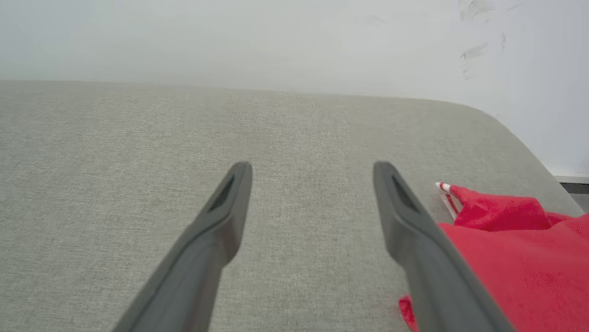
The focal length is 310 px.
> Give the 3D distance separating point (564, 298) and the garment at (566, 282). Measure in centimeters.
1.3 centimetres
> Is point (130, 273) more distant from the camera than 10 centimetres? (yes/no)
yes
> Which has more distance from the camera: point (531, 108) or the garment at (566, 282)?
point (531, 108)
> Give me the depth of point (284, 230). Measure in centimeters.
24.8 centimetres
